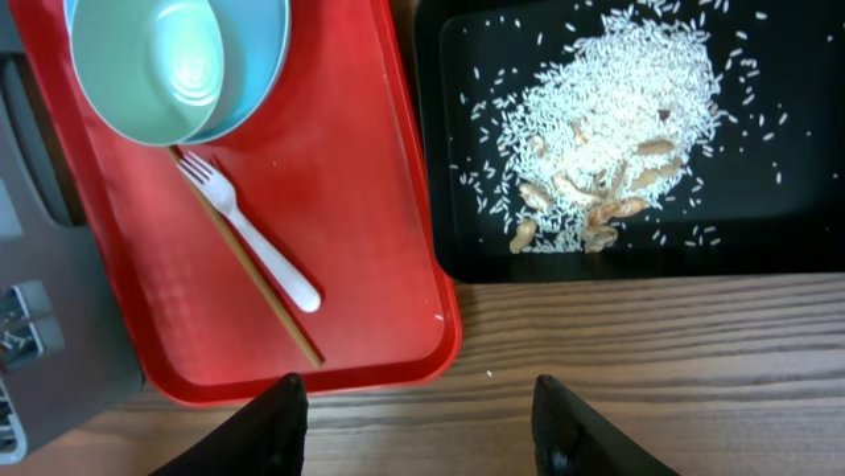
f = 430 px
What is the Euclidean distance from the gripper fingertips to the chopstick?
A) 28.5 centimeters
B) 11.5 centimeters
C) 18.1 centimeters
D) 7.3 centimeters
A
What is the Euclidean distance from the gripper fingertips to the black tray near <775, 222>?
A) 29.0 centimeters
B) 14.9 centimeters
A
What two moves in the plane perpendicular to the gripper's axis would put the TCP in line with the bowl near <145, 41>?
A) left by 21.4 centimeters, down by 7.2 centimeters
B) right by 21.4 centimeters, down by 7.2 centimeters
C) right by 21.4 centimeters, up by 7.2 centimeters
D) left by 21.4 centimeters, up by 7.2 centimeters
D
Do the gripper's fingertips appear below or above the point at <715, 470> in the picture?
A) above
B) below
A
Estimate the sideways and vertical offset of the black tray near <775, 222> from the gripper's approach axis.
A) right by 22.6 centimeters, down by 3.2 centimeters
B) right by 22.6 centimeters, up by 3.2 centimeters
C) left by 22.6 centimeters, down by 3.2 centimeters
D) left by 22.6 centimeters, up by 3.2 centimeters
A
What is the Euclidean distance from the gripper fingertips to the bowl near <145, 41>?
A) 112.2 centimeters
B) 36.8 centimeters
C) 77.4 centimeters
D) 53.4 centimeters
B
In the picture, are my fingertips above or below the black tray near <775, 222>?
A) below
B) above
A
